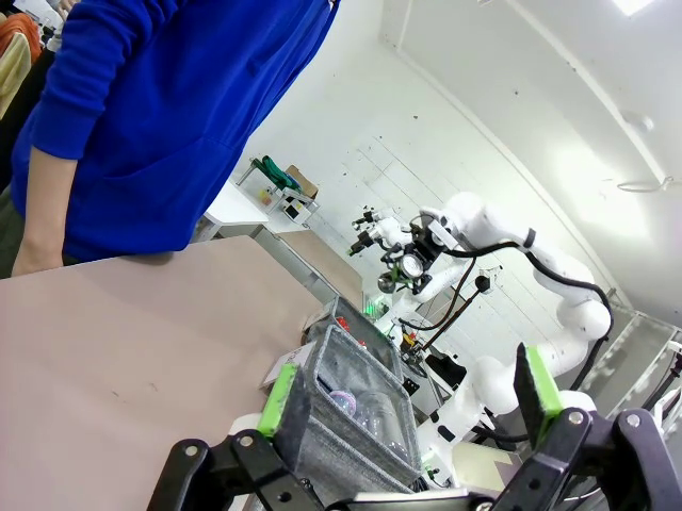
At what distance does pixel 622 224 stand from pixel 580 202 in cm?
49.2

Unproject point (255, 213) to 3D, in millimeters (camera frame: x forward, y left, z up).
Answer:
(1509, 343, 192)

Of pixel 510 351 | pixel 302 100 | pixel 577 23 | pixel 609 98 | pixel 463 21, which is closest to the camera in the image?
pixel 577 23

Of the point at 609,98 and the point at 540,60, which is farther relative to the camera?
the point at 540,60

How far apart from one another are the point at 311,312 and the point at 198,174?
0.587 meters

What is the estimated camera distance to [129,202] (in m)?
0.479

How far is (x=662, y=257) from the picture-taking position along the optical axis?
2.500m

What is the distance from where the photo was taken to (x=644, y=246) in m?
2.655

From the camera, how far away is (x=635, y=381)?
2652 millimetres

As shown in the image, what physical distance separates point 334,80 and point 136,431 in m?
3.791

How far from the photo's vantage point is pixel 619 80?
1.667 meters

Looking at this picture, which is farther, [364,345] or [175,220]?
[364,345]

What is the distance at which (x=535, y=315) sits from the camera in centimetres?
369.9

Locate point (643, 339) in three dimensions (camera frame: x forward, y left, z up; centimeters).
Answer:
(293.0, -297.1, -76.4)

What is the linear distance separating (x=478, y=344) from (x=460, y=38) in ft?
9.468

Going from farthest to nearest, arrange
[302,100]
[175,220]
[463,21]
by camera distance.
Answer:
[302,100] > [463,21] > [175,220]

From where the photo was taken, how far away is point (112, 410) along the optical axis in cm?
30.2

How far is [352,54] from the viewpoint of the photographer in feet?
11.063

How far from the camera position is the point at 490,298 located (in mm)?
3701

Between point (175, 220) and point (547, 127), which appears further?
point (547, 127)

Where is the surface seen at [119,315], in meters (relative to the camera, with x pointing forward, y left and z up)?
(0.421, 0.273, -0.067)

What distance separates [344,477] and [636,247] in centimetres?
359.8

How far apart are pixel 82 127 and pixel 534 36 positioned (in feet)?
8.482
